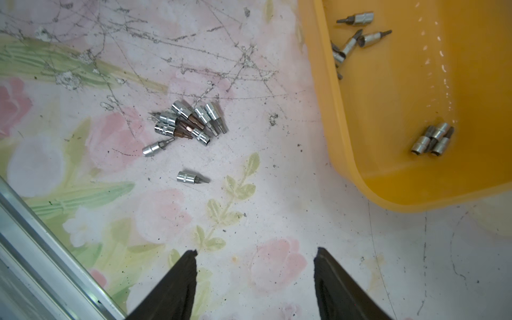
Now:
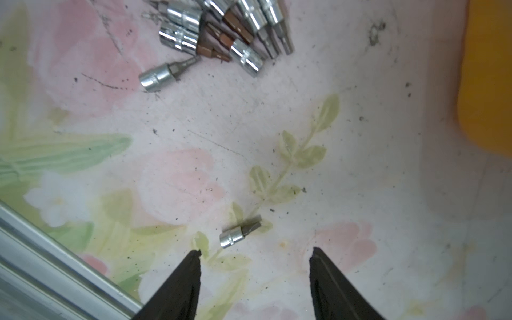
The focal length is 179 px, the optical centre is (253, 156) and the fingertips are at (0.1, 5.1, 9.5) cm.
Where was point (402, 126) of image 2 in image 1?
[302, 169]
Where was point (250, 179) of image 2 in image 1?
[208, 208]
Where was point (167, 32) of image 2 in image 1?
[158, 127]
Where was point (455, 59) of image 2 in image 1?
[322, 129]
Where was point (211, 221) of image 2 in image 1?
[182, 240]
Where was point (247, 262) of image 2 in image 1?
[209, 275]
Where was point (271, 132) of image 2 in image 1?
[220, 176]
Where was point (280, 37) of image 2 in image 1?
[219, 125]
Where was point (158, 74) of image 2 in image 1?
[153, 147]
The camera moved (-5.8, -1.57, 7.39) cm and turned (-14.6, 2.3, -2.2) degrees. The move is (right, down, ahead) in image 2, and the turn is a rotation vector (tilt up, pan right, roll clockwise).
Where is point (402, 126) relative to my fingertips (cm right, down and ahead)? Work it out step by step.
Same point in image 1: (302, 169)
Lens distortion: small
With the camera's turn undone = (302, 169) rotated by (14.6, -2.3, 2.2) degrees = (295, 125)
Disparity in x = 295 - 402 = -107 px
Pixels from centre = 295 - 253 = 42 px
Depth = (focal length * move right - pixels from centre * move ahead) / disparity = (179 * (-5.8) - 42 * 7.39) / (-107) = (-1038.2 - 310.38) / (-107) = -1348.58 / (-107) = 12.6 cm
Right of the camera ≈ 10.5 cm
Down from the camera ≈ -1.9 cm
From the fingertips = (right, down, depth) - fingertips = (10.5, -1.9, 12.6) - (0.1, 5.1, 9.5) = (10.4, -7.0, 3.1) cm
Between the fingers? no
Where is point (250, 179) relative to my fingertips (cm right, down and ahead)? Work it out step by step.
Same point in image 1: (208, 208)
Lens distortion: small
With the camera's turn undone = (208, 208) rotated by (14.6, -2.3, 2.2) degrees = (201, 159)
Disparity in x = 201 - 250 = -49 px
Pixels from centre = 201 - 253 = -52 px
Depth = (focal length * move right - pixels from centre * move ahead) / disparity = (179 * (-5.8) - (-52) * 7.39) / (-49) = (-1038.2 - (-384.28)) / (-49) = -653.92 / (-49) = 13.3 cm
Right of the camera = (x - centre x) * depth / focal length = (250 - 253) * 13.3 / 179 = -0.2 cm
Down from the camera = (y - centre y) * depth / focal length = (179 - 156) * 13.3 / 179 = 1.7 cm
From the fingertips = (right, down, depth) - fingertips = (-0.2, 1.7, 13.3) - (0.1, 5.1, 9.5) = (-0.3, -3.4, 3.8) cm
Between the fingers? no
